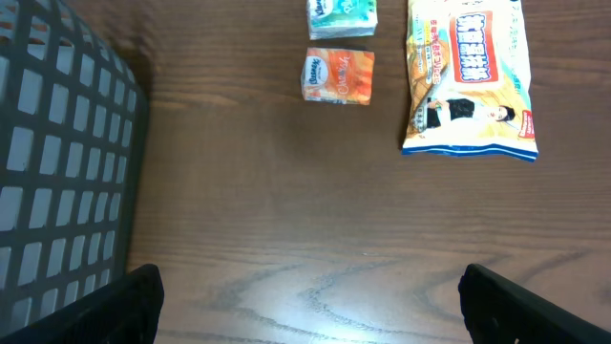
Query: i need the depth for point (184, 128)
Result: Approximately 13.9 inches
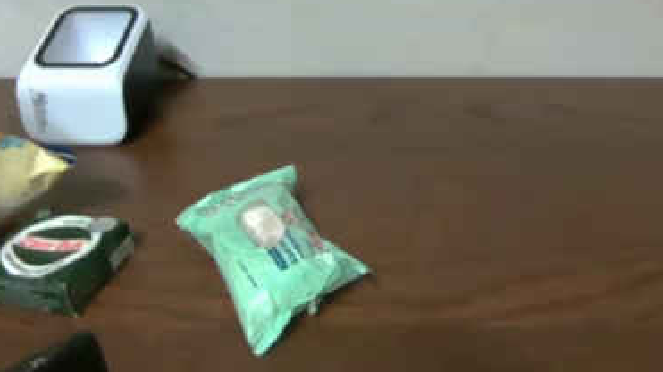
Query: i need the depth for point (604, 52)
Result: Approximately 22.6 inches
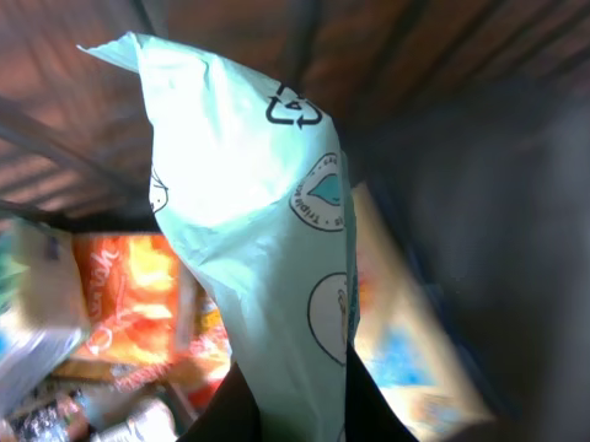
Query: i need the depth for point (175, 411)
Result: Approximately 6.8 inches
